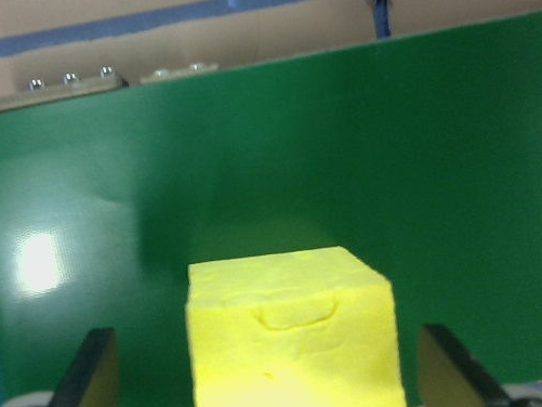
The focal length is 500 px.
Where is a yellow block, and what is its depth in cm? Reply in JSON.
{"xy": [293, 343], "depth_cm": 14.6}
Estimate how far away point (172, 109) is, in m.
0.19
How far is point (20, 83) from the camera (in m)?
0.26
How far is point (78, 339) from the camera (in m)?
0.20
